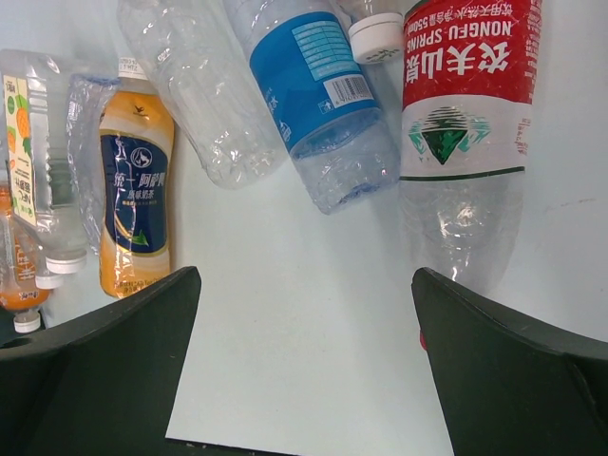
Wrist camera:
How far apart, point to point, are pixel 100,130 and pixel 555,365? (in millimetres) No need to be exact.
353

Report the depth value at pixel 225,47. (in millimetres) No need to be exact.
301

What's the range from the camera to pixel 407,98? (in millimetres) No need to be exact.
188

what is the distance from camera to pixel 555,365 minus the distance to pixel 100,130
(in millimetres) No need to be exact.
-254

